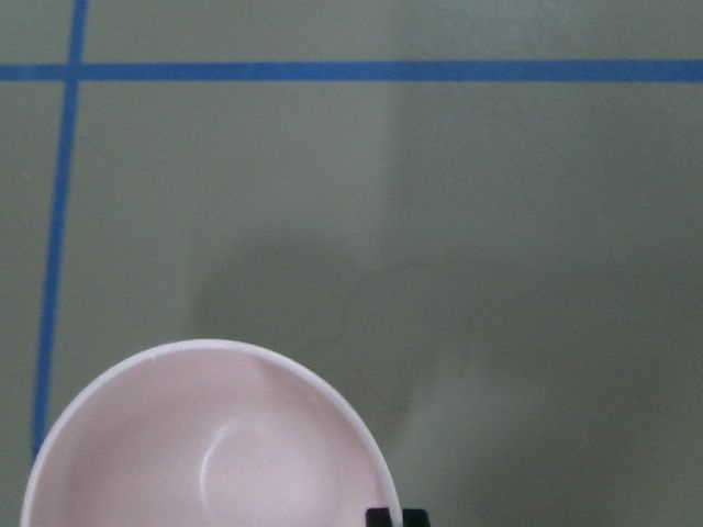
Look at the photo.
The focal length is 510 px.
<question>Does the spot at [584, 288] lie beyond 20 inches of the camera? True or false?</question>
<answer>false</answer>
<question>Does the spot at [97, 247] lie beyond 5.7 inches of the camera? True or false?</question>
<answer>true</answer>
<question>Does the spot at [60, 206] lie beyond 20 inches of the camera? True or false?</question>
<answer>false</answer>
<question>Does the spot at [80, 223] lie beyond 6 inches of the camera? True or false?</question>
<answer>true</answer>
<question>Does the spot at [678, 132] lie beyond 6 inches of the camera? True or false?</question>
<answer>true</answer>
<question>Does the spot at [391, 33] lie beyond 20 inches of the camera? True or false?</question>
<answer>false</answer>
